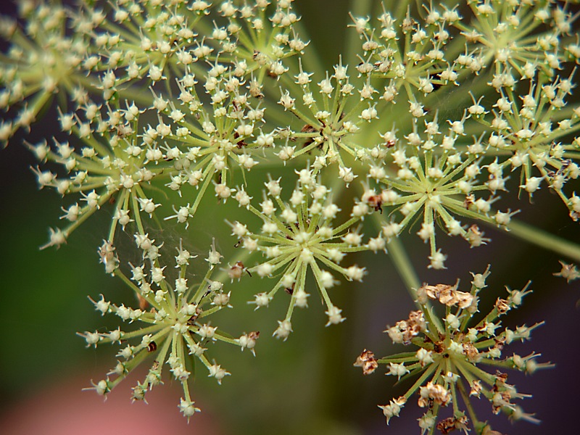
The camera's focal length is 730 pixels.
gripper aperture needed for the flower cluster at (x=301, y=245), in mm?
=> 20 millimetres wide.
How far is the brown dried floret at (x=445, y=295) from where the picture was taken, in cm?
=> Somewhere near 9.6 centimetres.
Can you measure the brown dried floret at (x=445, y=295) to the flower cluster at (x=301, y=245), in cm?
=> I'd say 2.0 centimetres.
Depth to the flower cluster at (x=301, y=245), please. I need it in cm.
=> It's about 9.6 centimetres away.
